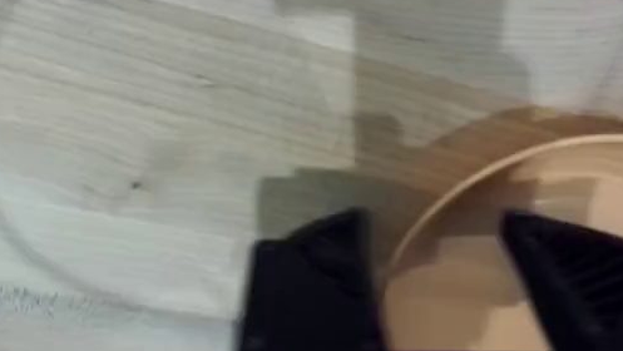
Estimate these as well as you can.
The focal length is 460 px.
Looking at the point at column 117, row 310 and the point at column 243, row 75, what sits nearer the lens is the point at column 243, row 75.
The distance from the camera to the point at column 471, row 110 comes out to 7.5 in.
The point at column 54, row 148 appears at a camera distance of 7.7 in.
